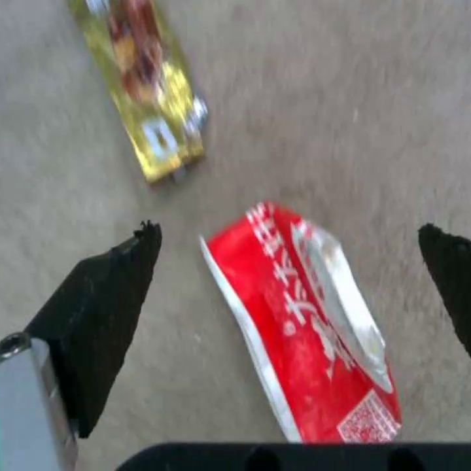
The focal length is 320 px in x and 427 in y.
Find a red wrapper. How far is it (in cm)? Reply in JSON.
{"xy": [305, 314], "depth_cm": 23.2}
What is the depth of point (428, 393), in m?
0.24
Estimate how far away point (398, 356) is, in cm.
25.0
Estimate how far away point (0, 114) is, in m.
0.28
